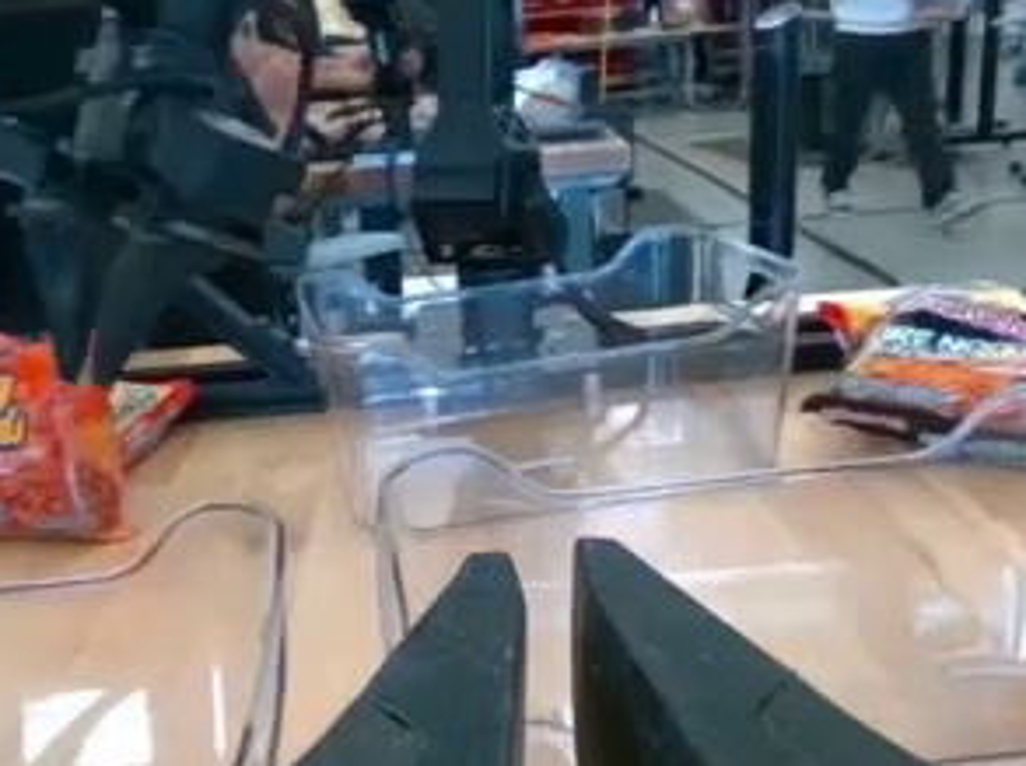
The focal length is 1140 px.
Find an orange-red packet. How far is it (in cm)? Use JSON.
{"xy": [8, 428], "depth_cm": 60.8}
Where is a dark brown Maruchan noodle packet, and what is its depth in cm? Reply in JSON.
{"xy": [950, 351], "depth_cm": 61.3}
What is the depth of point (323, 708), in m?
0.441
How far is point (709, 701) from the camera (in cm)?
7.3
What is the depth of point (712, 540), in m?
0.546
